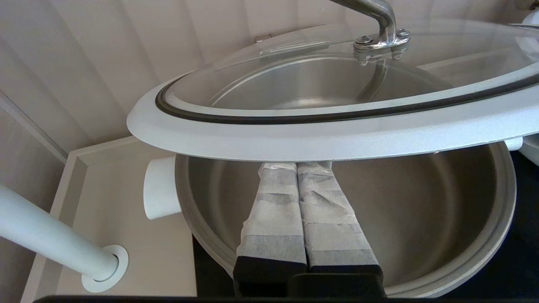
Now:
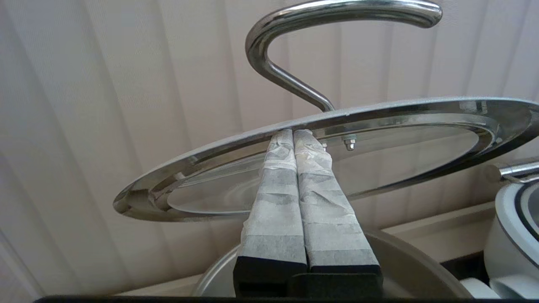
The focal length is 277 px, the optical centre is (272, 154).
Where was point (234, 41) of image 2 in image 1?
out of view
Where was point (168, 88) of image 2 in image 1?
out of view
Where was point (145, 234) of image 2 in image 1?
[139, 80]
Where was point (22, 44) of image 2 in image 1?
out of view
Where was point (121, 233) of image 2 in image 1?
[113, 79]
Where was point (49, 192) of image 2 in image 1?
[18, 23]
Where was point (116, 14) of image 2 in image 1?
out of view
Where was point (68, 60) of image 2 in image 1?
out of view
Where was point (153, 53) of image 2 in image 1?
out of view
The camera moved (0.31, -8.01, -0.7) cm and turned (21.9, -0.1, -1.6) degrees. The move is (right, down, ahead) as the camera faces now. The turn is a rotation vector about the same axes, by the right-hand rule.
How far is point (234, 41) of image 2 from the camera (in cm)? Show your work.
Same point in image 1: out of view, so can't triangulate
Estimated depth ≈ 33.1 cm
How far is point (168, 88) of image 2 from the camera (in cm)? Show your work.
Same point in image 1: out of view, so can't triangulate
Estimated depth ≈ 33.8 cm
